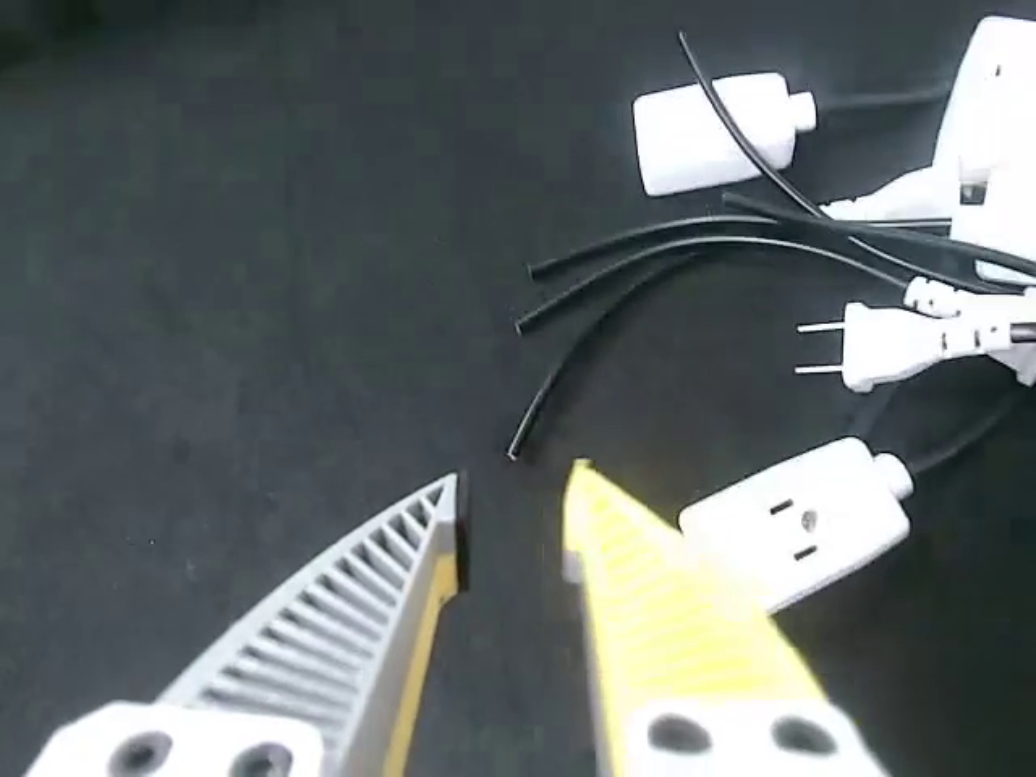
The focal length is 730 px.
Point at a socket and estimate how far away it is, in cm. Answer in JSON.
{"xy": [795, 515], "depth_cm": 17.3}
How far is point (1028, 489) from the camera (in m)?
0.183
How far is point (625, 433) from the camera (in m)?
0.214
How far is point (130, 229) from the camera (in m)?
0.297
